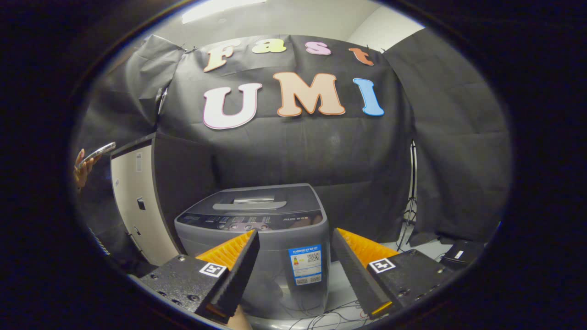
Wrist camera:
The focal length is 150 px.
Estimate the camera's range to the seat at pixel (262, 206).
The camera can't see the seat from here.
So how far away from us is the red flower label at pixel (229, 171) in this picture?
I don't see the red flower label anywhere in the frame.
